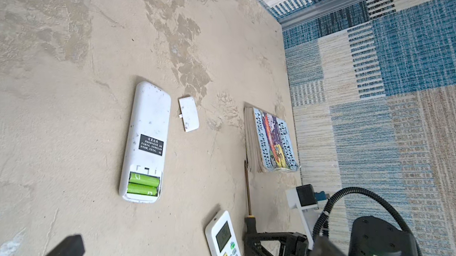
To push the white remote control off the farther of the photo's left and right edges, which side of it do I poke, left or right?
left
If the white remote control switched sides relative to the gripper, would it end up on the camera's left?
no
